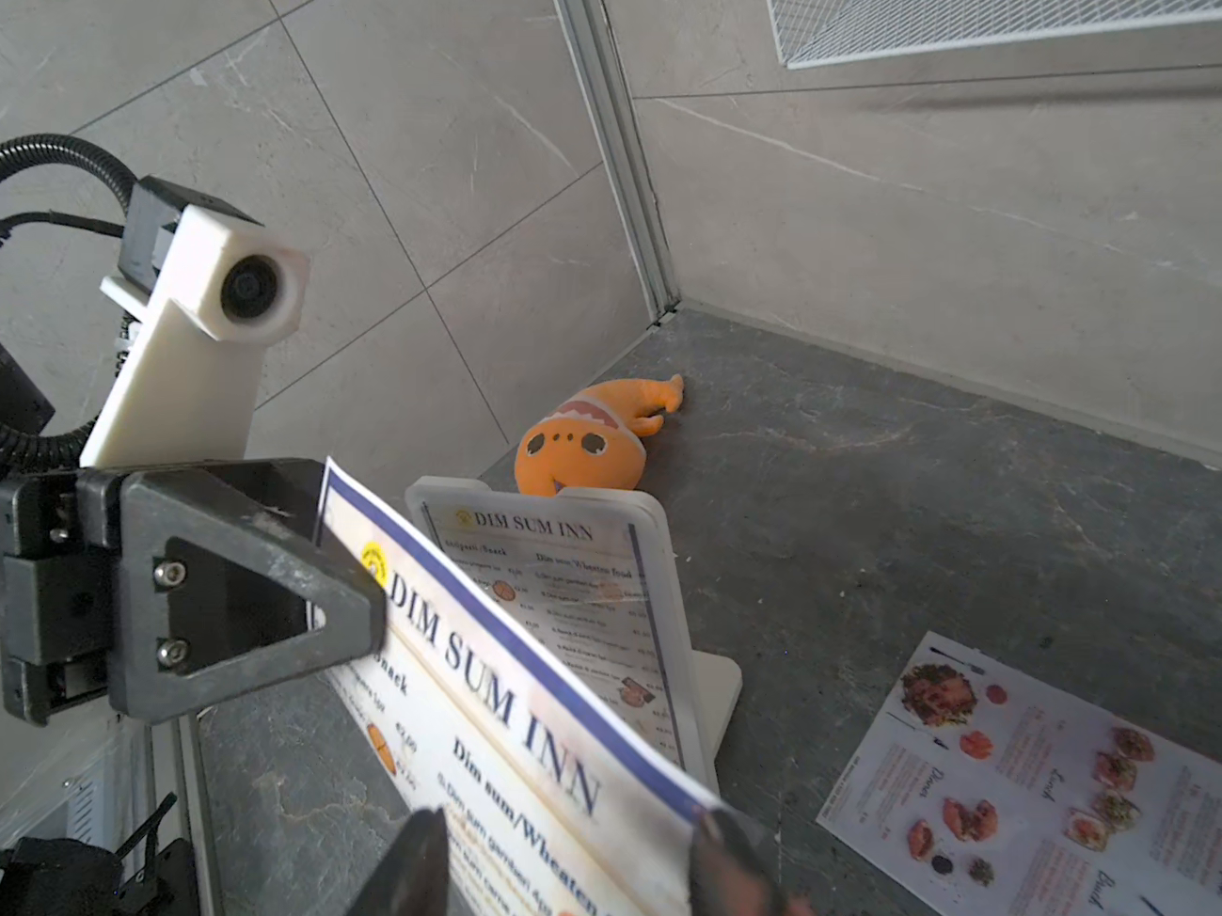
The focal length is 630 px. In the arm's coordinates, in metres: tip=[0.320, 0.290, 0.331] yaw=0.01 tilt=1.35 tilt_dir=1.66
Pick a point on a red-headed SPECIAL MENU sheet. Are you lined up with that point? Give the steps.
Red-headed SPECIAL MENU sheet: pixel (1112, 847)
Spot straight below the gripper: (606, 870)
Gap right in the picture ≈ 0.172 m
Gap up in the picture ≈ 0.091 m
Picture right, in the arm's axes = (cos(yaw), sin(yaw)) = (cos(0.01), sin(0.01)) = (1.000, 0.010)
Picture up, in the arm's axes = (-sin(yaw), cos(yaw)) = (-0.010, 1.000)
Move = gap right × picture right + gap up × picture up = 0.172 × (1.000, 0.010) + 0.091 × (-0.010, 1.000) = (0.171, 0.093) m
New position = tip + move = (0.320, 0.290) + (0.171, 0.093) = (0.491, 0.383) m
Length of the move = √(0.171² + 0.093²) = 0.195 m
Lined up (within 0.02 m)? 0.195 ≥ 0.02, so no
